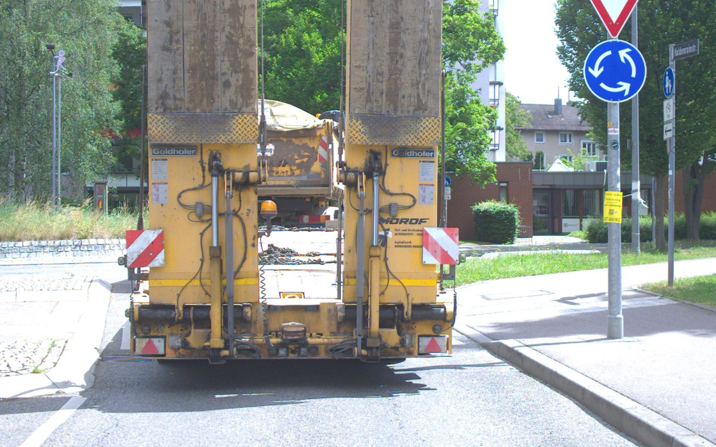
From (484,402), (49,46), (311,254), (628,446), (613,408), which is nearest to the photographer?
(628,446)

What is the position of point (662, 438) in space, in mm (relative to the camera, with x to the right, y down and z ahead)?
(1854, 1300, 7904)

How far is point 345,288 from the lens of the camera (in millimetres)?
10549

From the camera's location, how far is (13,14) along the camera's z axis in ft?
172

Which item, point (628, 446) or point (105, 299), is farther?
point (105, 299)

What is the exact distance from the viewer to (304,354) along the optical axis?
32.8 feet

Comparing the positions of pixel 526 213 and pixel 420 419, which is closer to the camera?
pixel 420 419

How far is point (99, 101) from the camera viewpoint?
55822 millimetres

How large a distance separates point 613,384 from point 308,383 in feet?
8.35

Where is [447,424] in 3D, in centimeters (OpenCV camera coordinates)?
(63, 140, 910)

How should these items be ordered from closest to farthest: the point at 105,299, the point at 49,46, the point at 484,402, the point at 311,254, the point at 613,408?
the point at 613,408, the point at 484,402, the point at 311,254, the point at 105,299, the point at 49,46

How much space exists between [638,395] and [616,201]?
58.3 meters

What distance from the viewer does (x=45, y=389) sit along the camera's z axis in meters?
9.91

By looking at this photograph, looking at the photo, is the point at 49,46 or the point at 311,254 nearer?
the point at 311,254

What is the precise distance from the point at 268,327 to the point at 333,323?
23.5 inches

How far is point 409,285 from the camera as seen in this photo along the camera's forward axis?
9877mm

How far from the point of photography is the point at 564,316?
15430 mm

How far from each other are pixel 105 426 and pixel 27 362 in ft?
6.45

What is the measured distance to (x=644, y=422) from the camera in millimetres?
8182

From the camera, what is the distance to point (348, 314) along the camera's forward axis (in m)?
9.89

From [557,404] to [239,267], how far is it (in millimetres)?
2570

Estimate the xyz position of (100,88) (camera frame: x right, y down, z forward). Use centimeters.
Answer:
(-1163, -604, 5834)

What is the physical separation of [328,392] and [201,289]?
54.1 inches
